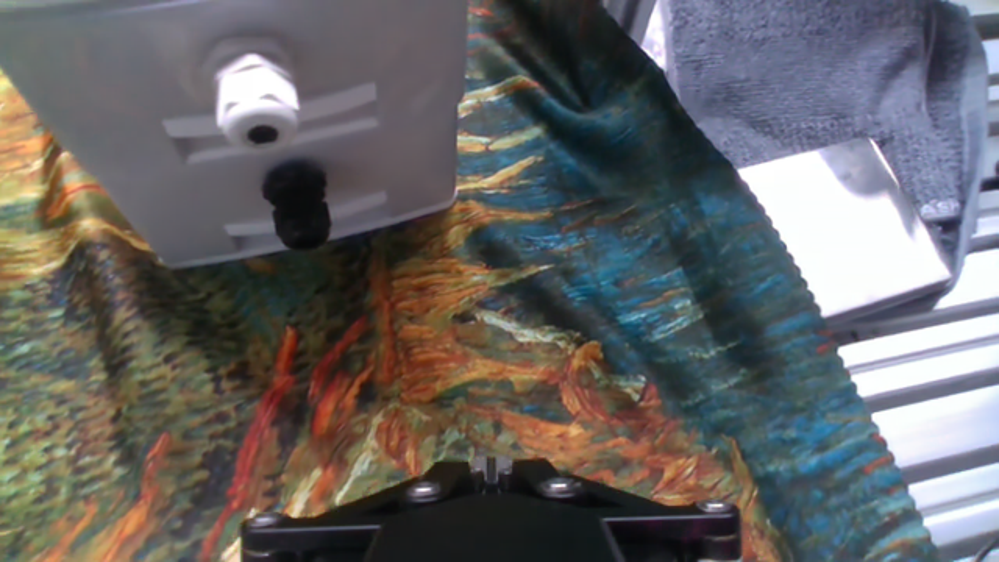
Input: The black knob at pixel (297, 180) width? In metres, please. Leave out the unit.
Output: 0.022
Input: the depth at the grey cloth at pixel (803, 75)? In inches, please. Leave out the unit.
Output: 17.8
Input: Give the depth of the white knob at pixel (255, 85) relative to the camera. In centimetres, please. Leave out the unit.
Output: 24.3
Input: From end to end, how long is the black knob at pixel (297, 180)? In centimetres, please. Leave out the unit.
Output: 4.0
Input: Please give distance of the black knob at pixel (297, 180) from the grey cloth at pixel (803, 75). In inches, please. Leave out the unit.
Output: 12.7
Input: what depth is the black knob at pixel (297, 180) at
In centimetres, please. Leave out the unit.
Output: 32.7
